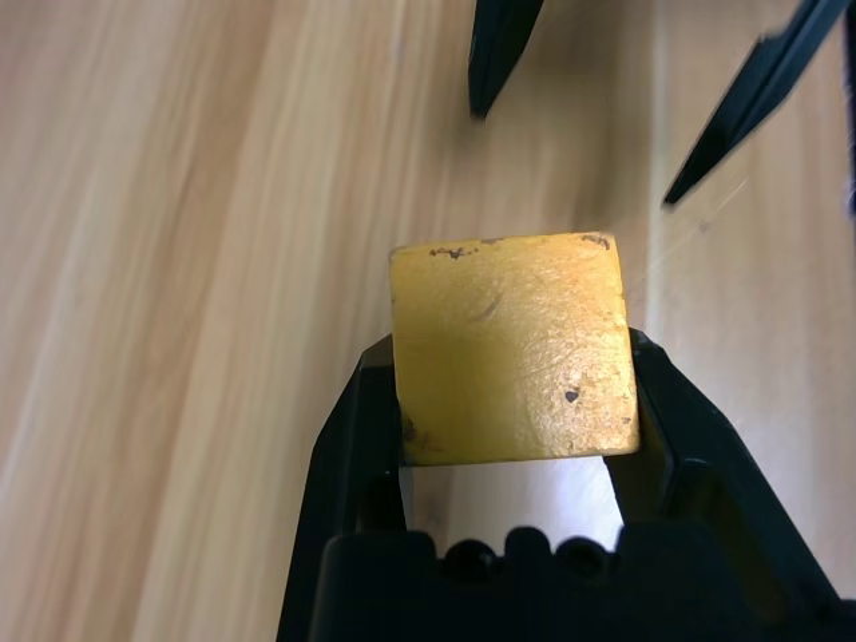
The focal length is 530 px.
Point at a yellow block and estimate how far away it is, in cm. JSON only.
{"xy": [512, 340], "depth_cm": 9.9}
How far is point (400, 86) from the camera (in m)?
0.283
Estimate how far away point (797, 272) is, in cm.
23.9
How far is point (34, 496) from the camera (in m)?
0.253
